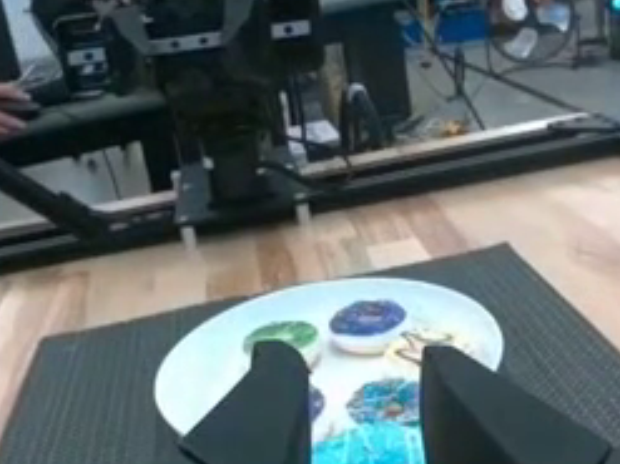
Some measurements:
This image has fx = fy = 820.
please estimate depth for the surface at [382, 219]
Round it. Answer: Estimated at 72 cm.
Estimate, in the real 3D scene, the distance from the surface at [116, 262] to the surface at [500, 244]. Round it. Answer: I get 34 cm.
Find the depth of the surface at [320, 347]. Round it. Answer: The surface at [320, 347] sits about 49 cm away.
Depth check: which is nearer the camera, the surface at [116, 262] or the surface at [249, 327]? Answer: The surface at [249, 327], I think.
